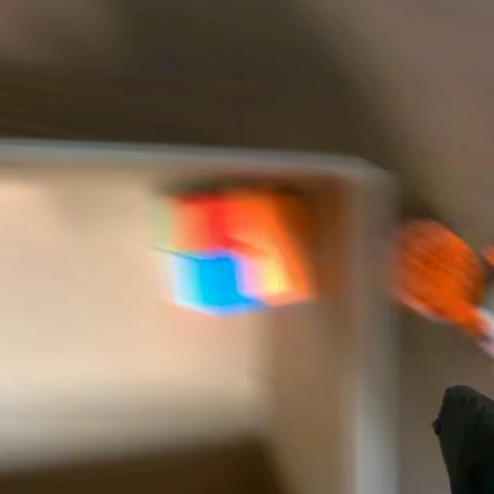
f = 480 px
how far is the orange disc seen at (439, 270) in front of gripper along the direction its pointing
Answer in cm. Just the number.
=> 17.5
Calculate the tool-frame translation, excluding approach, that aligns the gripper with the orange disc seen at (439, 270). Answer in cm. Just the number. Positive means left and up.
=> [-13.2, -5.8]
